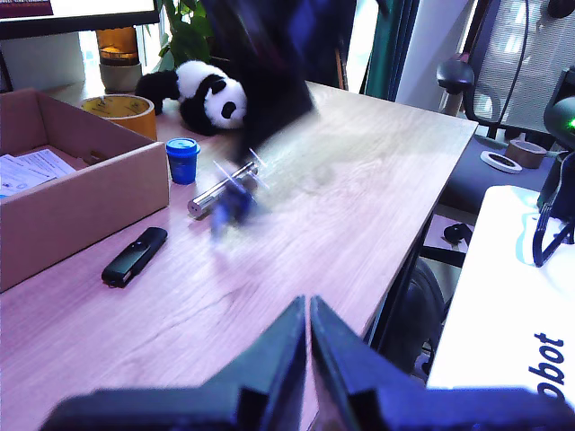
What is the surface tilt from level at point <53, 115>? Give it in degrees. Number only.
90

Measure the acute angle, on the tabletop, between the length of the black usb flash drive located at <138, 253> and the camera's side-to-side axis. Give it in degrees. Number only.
74

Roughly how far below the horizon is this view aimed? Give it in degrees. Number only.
33

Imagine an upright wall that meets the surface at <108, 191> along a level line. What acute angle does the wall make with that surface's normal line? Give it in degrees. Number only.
85

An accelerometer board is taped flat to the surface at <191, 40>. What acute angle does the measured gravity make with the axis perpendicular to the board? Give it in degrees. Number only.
85

